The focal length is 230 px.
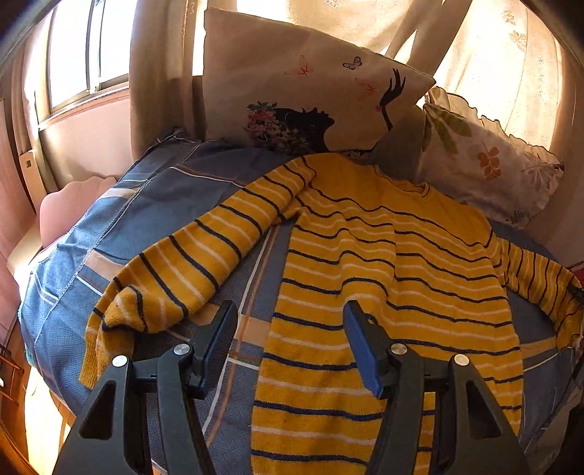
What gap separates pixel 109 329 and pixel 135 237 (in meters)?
0.164

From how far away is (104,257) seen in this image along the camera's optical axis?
0.211 m

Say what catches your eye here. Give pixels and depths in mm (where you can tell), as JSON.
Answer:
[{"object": "pink chair", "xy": [69, 205]}, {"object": "yellow sweater", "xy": [383, 263], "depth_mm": 237}, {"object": "blue bedspread", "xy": [153, 205], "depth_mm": 285}]

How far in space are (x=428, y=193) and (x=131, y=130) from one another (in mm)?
644

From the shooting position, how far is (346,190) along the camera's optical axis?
0.348 meters

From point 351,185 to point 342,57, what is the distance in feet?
0.703

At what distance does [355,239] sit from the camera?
0.885 ft

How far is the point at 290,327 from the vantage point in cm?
19.3

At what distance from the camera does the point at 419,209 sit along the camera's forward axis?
1.105ft

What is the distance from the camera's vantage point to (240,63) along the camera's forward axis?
252 millimetres

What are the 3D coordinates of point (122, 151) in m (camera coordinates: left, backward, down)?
(0.591, -0.573, -0.332)

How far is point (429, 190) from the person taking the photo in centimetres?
38.8

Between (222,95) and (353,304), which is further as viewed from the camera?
(222,95)

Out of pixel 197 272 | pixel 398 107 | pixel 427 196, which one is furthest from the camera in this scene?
pixel 427 196

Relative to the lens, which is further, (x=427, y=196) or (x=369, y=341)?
(x=427, y=196)

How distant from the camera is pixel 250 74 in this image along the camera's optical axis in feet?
0.874

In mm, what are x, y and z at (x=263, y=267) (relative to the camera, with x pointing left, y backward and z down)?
(30, -246, 24)

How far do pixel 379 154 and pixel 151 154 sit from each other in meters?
0.503
